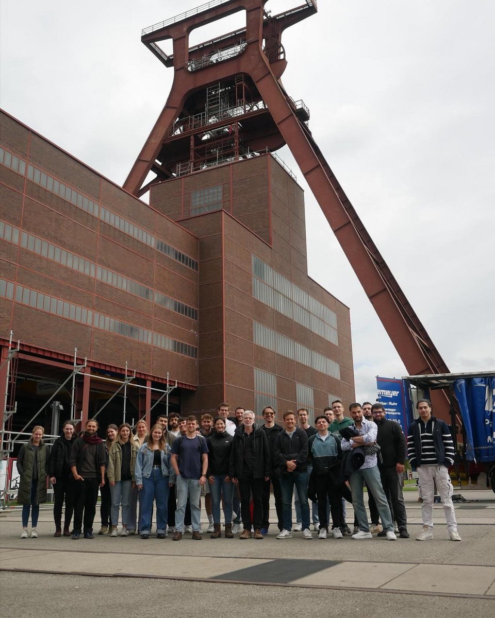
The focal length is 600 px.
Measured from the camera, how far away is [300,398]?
180 ft

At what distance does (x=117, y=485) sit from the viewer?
34.8 ft

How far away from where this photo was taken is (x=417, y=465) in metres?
8.97

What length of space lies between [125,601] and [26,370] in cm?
3183

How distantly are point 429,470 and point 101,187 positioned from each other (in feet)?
108

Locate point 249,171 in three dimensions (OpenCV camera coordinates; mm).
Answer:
(212, -12589, 54906)

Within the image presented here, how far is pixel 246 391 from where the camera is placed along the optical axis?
45875 mm

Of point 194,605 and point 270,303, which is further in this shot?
point 270,303

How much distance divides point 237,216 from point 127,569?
49.7 metres

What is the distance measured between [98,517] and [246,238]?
120 ft

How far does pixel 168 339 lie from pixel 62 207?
1186cm

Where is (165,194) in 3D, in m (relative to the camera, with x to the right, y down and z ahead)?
(-7.86, -10.97, 57.50)

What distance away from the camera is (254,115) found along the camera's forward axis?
56.3 m

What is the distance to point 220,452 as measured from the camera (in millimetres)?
10031

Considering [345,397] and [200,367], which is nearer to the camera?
[200,367]

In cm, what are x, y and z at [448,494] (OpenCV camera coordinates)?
(286, 264, 855)

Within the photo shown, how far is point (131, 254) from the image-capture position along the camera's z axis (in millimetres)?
39312

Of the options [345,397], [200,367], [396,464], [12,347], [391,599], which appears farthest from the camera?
[345,397]

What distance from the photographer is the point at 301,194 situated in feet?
200

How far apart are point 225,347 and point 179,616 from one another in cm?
3946

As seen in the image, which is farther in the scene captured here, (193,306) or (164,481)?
(193,306)

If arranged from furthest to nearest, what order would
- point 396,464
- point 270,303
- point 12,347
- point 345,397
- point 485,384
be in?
point 345,397
point 270,303
point 12,347
point 485,384
point 396,464

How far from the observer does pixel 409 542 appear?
8242 millimetres
